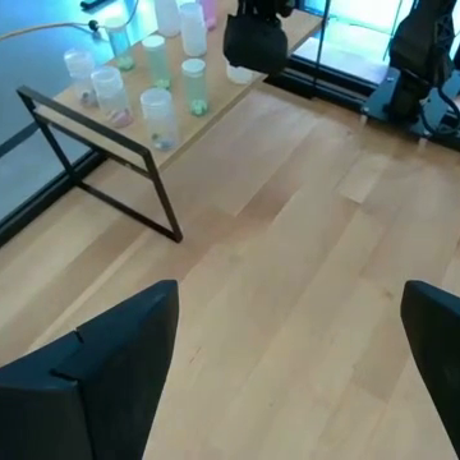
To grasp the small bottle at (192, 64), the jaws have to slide left.
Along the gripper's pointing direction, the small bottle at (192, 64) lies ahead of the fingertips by 400 mm.
